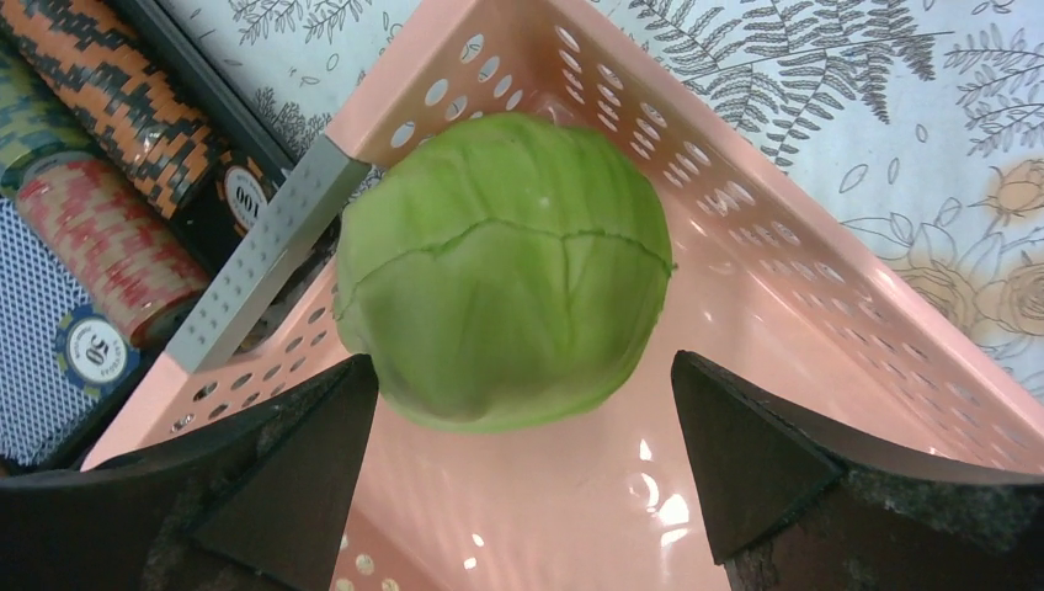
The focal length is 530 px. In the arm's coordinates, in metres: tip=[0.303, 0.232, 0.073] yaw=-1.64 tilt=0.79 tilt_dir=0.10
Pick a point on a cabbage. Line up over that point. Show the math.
Cabbage: pixel (505, 265)
Going straight down, the gripper lands at: (524, 366)
Offset right in the picture ≈ 0.002 m
Offset up in the picture ≈ 0.029 m
Picture right, in the arm's axes = (cos(yaw), sin(yaw)) = (cos(-1.64), sin(-1.64)) = (-0.069, -0.998)
Picture up, in the arm's axes = (-sin(yaw), cos(yaw)) = (0.998, -0.069)
Move = offset right * picture right + offset up * picture up = 0.002 * (-0.069, -0.998) + 0.029 * (0.998, -0.069) = (0.029, -0.004) m
New position = tip + move = (0.303, 0.232) + (0.029, -0.004) = (0.332, 0.228) m
Distance to move = sqrt(0.029^2 + (-0.004)^2) = 0.029 m
Lined up before moving (within 0.02 m)? 0.029 >= 0.02, so no
